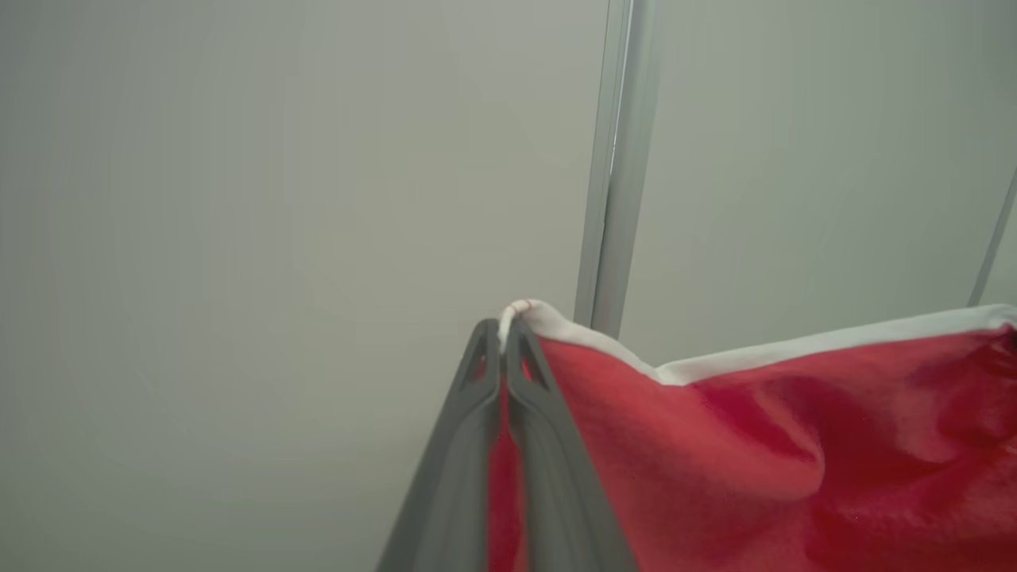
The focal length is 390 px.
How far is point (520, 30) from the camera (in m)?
0.366
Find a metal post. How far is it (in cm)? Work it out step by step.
Location: (622, 159)
Edges: (591, 162), (646, 169)
Size in pixels = sqrt((646 - 591)^2 + (169 - 162)^2) = 55 px
Actual size: about 6.3 cm
Depth = focal length * actual size / size in pixels = 390 * 6.3 / 55 = 44.7 cm
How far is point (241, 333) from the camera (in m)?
0.353
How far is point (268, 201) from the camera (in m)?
0.335
